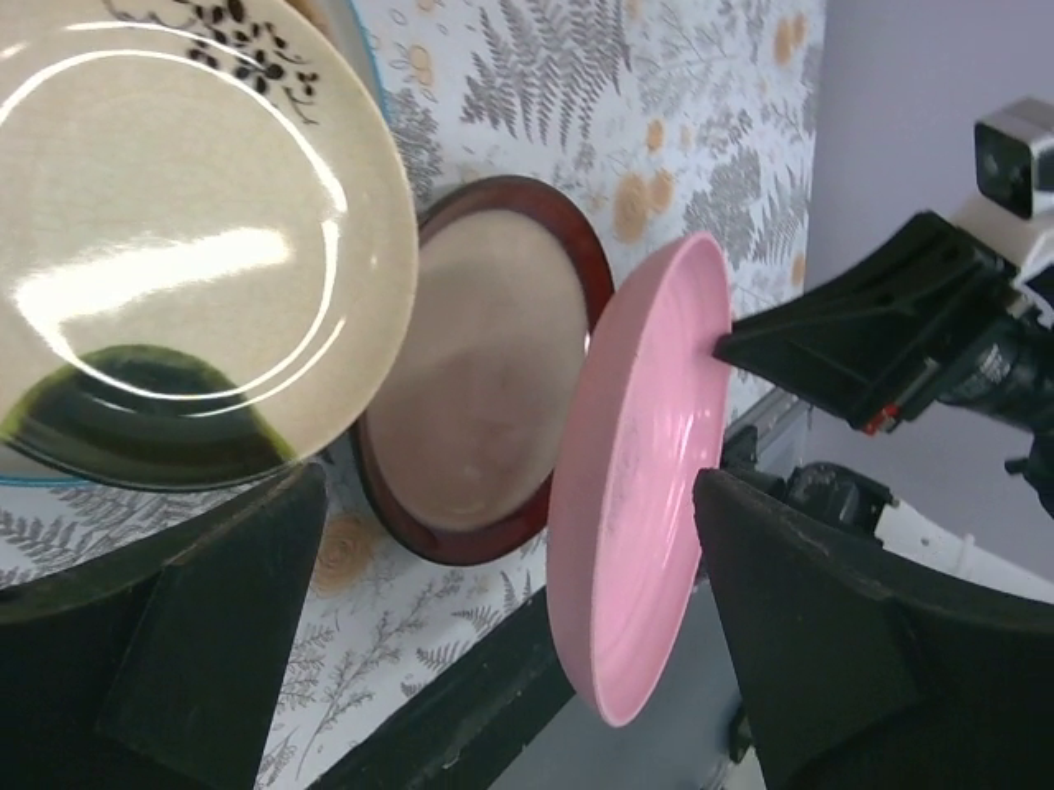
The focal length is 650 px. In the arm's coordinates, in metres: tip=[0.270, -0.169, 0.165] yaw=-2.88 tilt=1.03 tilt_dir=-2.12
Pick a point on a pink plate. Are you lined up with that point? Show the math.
Pink plate: at (646, 420)
Where the gripper would land, going straight down: (279, 408)
Gap right in the image: about 0.148 m
Gap up in the image: about -0.025 m
Image right, in the arm's axes = (cos(yaw), sin(yaw)) = (cos(-2.88), sin(-2.88)) = (-0.966, -0.259)
Image up, in the arm's axes = (-sin(yaw), cos(yaw)) = (0.259, -0.966)
Move = gap right * image right + gap up * image up = 0.148 * (-0.966, -0.259) + (-0.025) * (0.259, -0.966) = (-0.149, -0.014) m
New position = tip + move = (0.270, -0.169) + (-0.149, -0.014) = (0.121, -0.183) m
Distance to move = sqrt((-0.149)^2 + (-0.014)^2) = 0.150 m
Lined up (within 0.02 m)? 0.150 >= 0.02, so no
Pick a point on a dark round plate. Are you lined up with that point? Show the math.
Dark round plate: at (532, 198)
Where the gripper would land, going straight down: (279, 408)
Gap right in the image: about 0.164 m
Gap up in the image: about 0.074 m
Image right, in the arm's axes = (cos(yaw), sin(yaw)) = (cos(-2.88), sin(-2.88)) = (-0.966, -0.259)
Image up, in the arm's axes = (-sin(yaw), cos(yaw)) = (0.259, -0.966)
Move = gap right * image right + gap up * image up = 0.164 * (-0.966, -0.259) + 0.074 * (0.259, -0.966) = (-0.139, -0.114) m
New position = tip + move = (0.270, -0.169) + (-0.139, -0.114) = (0.131, -0.283) m
Distance to move = sqrt((-0.139)^2 + (-0.114)^2) = 0.180 m
Lined up (within 0.02 m)? 0.180 >= 0.02, so no
